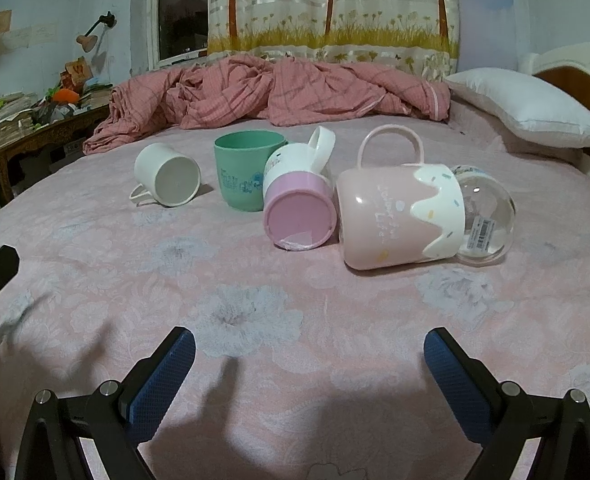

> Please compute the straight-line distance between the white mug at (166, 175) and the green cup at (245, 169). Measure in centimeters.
~11.9 cm
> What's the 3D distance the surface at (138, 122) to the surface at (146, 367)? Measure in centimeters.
~112.3 cm
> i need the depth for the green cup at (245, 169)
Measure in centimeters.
~30.8 cm
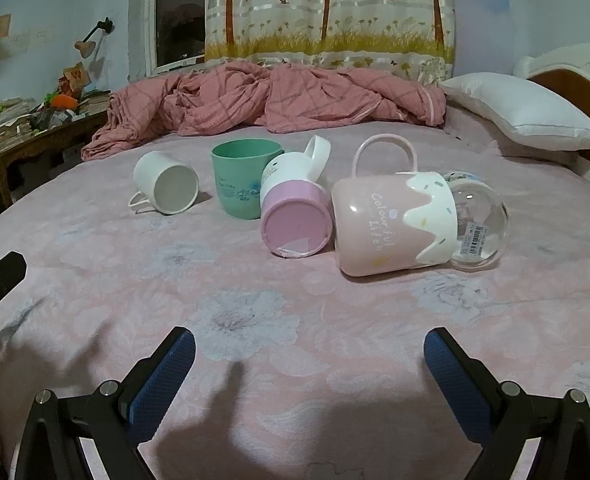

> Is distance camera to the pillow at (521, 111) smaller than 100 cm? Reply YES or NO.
YES
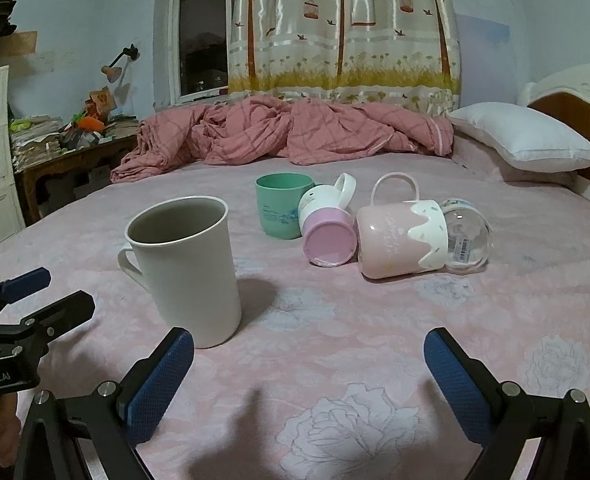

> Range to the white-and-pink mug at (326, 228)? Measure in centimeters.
~31.3 cm
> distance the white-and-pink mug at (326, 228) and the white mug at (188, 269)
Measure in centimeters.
~17.7 cm
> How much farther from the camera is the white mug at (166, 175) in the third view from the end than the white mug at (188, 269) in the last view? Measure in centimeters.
15.9 cm
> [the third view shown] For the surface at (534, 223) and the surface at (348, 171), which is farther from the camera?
the surface at (348, 171)
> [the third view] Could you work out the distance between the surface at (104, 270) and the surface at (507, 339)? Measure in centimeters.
~50.0 cm
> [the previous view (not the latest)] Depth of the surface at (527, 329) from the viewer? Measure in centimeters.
~13.6 cm
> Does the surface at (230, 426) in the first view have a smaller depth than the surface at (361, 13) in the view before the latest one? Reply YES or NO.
YES
